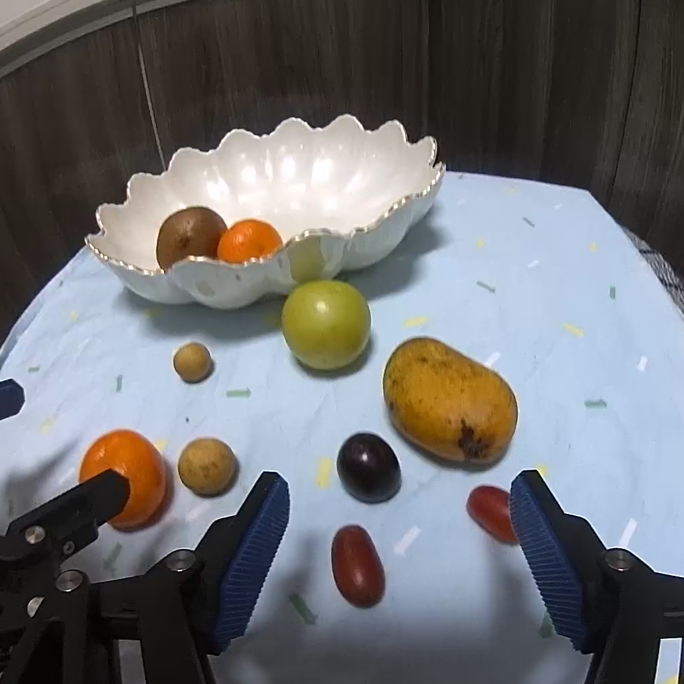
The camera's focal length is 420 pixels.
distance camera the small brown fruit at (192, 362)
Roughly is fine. 21 cm, roughly.
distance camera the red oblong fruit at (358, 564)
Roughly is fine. 14 cm, roughly.
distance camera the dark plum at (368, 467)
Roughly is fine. 16 cm, roughly.
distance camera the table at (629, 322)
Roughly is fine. 24 cm, roughly.
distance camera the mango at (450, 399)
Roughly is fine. 17 cm, roughly.
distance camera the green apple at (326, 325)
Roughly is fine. 20 cm, roughly.
